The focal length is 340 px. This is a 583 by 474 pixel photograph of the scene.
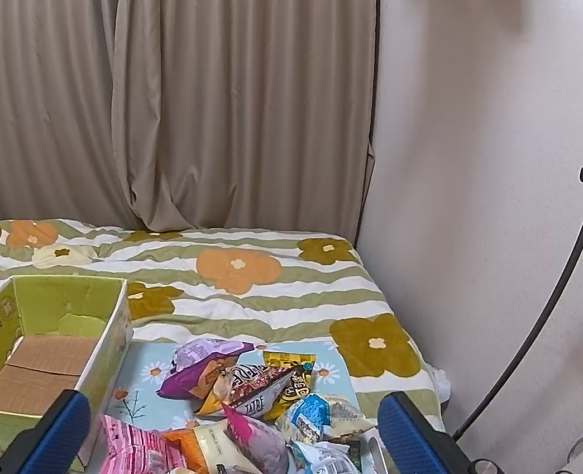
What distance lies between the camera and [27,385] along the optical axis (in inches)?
15.59

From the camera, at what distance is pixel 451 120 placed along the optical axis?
3.362ft

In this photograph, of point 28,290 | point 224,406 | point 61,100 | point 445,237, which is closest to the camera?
point 224,406

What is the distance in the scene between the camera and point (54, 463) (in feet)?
0.20

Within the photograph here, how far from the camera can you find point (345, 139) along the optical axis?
5.317 ft

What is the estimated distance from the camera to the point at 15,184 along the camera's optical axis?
4.307ft

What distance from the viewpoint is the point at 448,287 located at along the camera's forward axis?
1.04 metres

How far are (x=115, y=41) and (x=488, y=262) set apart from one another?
1.56 metres

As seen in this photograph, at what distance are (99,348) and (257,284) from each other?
79.7 centimetres

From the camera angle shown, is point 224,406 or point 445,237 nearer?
point 224,406

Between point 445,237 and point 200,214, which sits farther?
point 200,214

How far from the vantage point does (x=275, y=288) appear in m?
1.16

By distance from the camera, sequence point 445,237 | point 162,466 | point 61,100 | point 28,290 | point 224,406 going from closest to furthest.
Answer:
1. point 162,466
2. point 224,406
3. point 28,290
4. point 445,237
5. point 61,100

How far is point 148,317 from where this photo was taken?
91.2 centimetres

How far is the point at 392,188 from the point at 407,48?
0.62 meters

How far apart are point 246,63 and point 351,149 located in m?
0.62

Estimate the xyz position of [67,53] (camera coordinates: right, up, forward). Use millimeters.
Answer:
(-946, 906, 1158)

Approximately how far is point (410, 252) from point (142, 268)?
101.3 centimetres

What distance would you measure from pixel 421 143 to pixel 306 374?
1029 mm

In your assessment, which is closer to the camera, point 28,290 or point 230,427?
point 230,427

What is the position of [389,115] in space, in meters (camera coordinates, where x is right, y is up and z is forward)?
(0.450, 0.552, 1.433)

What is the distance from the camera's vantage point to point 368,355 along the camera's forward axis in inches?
35.22

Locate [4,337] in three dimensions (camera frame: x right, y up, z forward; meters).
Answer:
(-0.510, -0.161, 0.435)
